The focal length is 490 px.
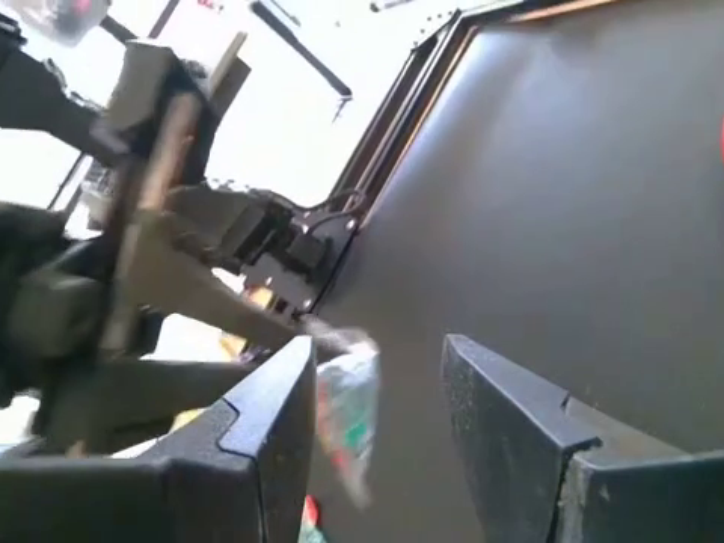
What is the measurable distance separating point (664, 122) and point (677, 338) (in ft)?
0.594

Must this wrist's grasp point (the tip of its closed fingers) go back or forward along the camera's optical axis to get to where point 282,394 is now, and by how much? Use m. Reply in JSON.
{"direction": "back", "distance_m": 0.036}

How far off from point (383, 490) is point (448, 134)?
387 millimetres

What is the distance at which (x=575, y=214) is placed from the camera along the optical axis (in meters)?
0.411

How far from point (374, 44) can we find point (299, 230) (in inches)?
104.48

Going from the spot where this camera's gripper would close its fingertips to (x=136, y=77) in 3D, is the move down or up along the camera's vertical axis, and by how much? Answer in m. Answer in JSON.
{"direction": "up", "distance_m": 0.078}

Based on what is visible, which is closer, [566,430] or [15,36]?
[566,430]

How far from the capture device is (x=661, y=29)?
0.436 metres

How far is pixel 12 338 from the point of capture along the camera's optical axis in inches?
5.30

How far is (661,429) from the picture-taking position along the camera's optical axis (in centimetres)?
30.3

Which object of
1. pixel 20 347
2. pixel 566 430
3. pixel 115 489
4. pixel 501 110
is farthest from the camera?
pixel 501 110

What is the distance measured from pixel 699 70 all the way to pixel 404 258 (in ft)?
0.967

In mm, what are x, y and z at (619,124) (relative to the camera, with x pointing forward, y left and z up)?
(422, -217, 124)

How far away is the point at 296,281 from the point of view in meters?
0.598

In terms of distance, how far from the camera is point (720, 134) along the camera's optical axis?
1.181 feet

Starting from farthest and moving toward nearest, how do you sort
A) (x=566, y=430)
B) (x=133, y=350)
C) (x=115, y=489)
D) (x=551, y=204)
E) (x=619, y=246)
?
(x=551, y=204) → (x=619, y=246) → (x=133, y=350) → (x=566, y=430) → (x=115, y=489)

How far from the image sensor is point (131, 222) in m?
0.155

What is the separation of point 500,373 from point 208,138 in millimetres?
158

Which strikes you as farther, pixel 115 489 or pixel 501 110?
pixel 501 110

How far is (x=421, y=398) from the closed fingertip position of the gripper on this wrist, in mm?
339

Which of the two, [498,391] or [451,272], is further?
[451,272]

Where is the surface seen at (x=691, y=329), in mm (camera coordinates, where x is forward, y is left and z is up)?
(316, -208, -37)

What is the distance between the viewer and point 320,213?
2.075 ft

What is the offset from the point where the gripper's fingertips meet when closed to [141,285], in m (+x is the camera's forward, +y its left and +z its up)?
(0.032, 0.071, 0.015)

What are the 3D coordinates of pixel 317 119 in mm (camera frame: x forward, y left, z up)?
(2875, 265, 892)

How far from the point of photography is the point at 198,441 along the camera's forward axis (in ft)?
0.196

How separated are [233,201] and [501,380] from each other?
463mm
